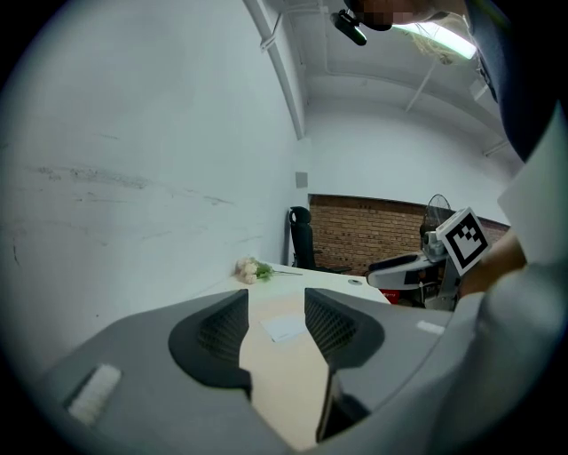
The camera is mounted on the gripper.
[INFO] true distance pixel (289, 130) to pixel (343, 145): 0.95 m
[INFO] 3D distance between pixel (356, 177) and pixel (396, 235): 1.02 m
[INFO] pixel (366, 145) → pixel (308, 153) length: 0.87 m
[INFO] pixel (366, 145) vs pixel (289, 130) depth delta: 0.37 m
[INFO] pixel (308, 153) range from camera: 1.66 m
